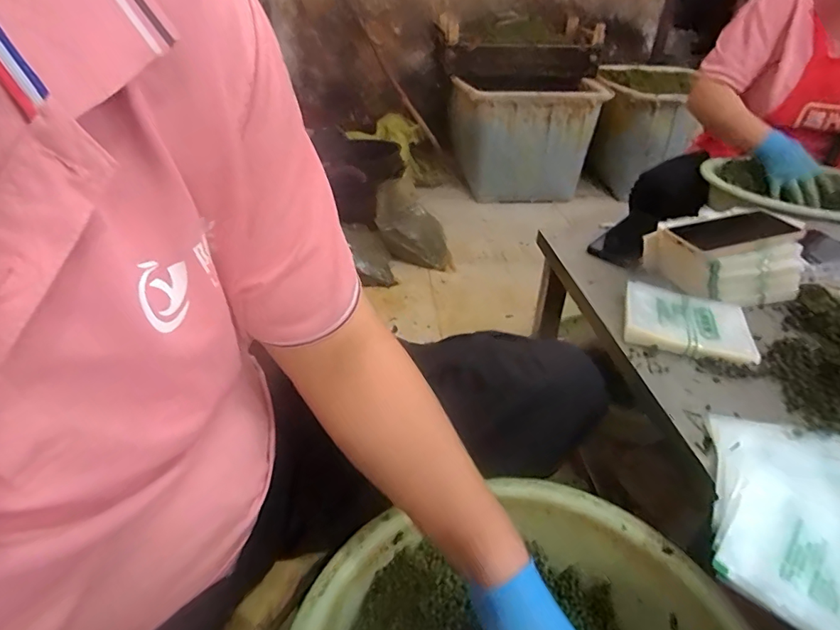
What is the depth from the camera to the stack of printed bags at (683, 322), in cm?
56.9
